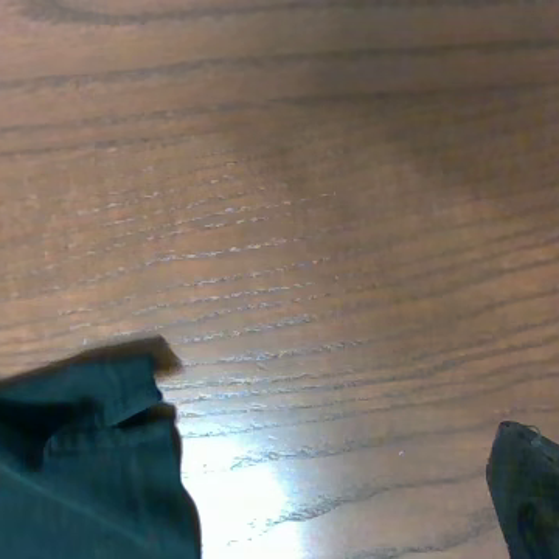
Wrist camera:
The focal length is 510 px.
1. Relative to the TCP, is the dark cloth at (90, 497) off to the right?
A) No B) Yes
A)
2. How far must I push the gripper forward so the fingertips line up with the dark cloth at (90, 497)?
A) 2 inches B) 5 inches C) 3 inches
C)
